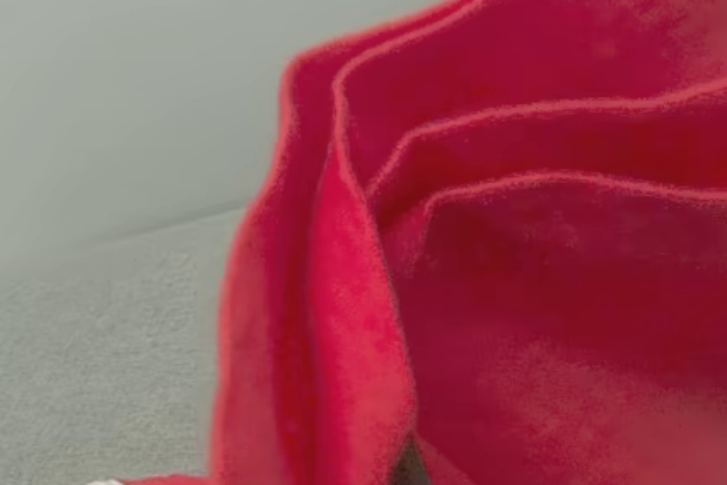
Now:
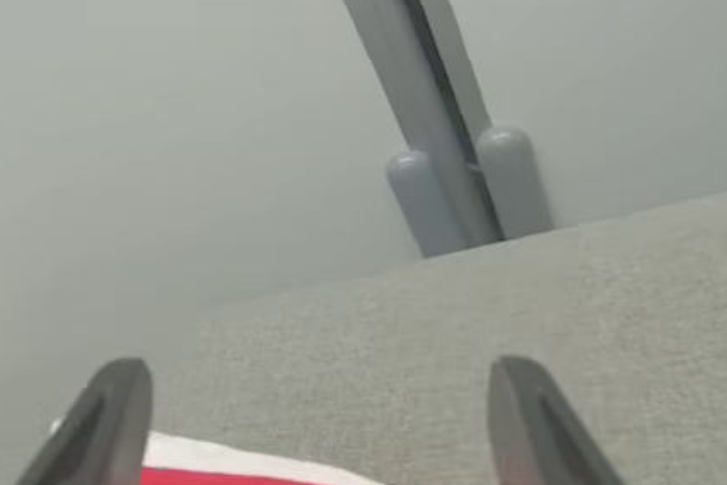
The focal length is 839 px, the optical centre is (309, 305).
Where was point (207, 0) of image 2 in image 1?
out of view
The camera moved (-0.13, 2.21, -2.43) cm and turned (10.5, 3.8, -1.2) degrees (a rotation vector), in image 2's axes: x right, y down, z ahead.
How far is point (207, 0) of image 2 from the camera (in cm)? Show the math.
In image 1: out of view, so can't triangulate
Depth by eye ≈ 58.7 cm
